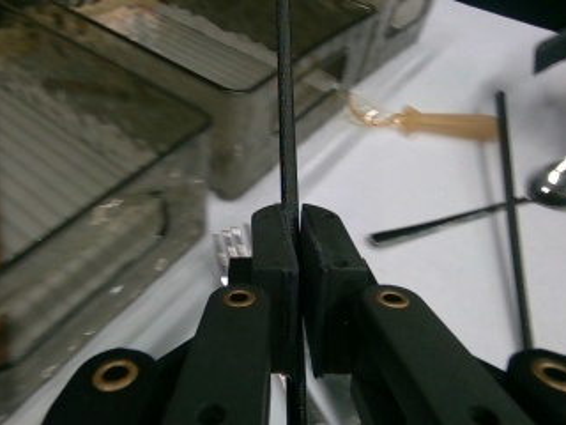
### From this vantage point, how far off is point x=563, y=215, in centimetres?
27.2 cm

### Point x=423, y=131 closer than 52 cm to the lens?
Yes

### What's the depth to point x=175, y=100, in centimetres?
17.0 cm

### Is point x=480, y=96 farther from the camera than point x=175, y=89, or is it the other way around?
Point x=480, y=96

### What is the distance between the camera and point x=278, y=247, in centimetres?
8.4 cm

